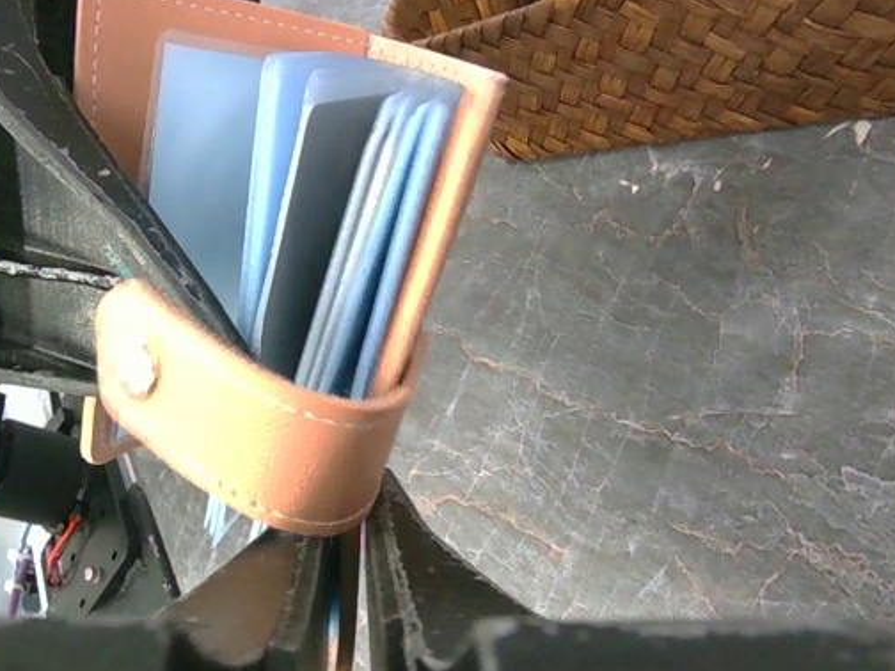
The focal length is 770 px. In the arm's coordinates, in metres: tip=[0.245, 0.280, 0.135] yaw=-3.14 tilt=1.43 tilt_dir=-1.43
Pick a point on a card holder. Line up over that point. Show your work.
Card holder: at (274, 444)
Where the gripper would land: (645, 591)
Gap right in the image ≈ 0.027 m (measured in the arm's xy plane; from this camera angle, the point appears left of the landing spot)
Gap up in the image ≈ -0.014 m (measured in the arm's xy plane; from this camera angle, the point appears above the landing spot)
Image right, in the arm's axes = (cos(yaw), sin(yaw)) = (cos(-3.14), sin(-3.14)) = (-1.000, -0.002)
Image up, in the arm's axes = (-sin(yaw), cos(yaw)) = (0.002, -1.000)
Move = gap right * image right + gap up * image up = 0.027 * (-1.000, -0.002) + (-0.014) * (0.002, -1.000) = (-0.027, 0.014) m
Target = tip + move = (0.245, 0.280) + (-0.027, 0.014) = (0.218, 0.294) m
Distance to move = sqrt((-0.027)^2 + 0.014^2) = 0.030 m
Already lined up (within 0.02 m)? 0.030 >= 0.02, so no
